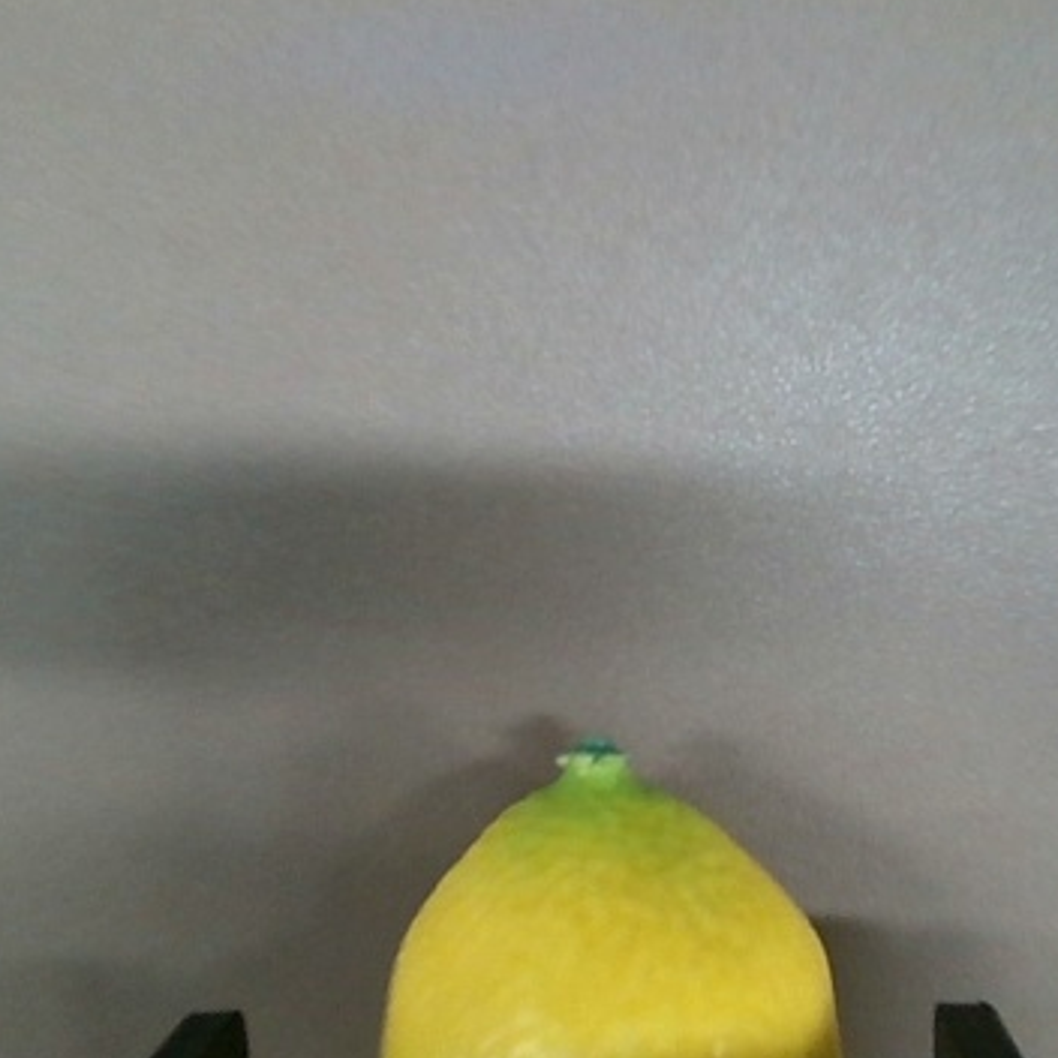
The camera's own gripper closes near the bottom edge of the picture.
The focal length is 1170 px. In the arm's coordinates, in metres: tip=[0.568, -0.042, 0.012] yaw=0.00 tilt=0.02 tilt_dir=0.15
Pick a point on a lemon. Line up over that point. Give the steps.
Lemon: at (614, 1047)
Spot straight below the gripper: (594, 1023)
Offset right in the image ≈ 0.004 m
Offset up in the image ≈ 0.017 m, after correcting for the viewing angle (in raw pixels, the point is below the landing spot)
Image right, in the arm's axes = (cos(yaw), sin(yaw)) = (cos(0.00), sin(0.00)) = (1.000, 0.000)
Image up, in the arm's axes = (-sin(yaw), cos(yaw)) = (0.000, 1.000)
Move = offset right × image right + offset up × image up = 0.004 × (1.000, 0.000) + 0.017 × (0.000, 1.000) = (0.004, 0.017) m
New position = tip + move = (0.568, -0.042) + (0.004, 0.017) = (0.572, -0.025) m
Distance to move = √(0.004² + 0.017²) = 0.017 m
Lined up already (within 0.02 m)? 0.017 < 0.02, so yes
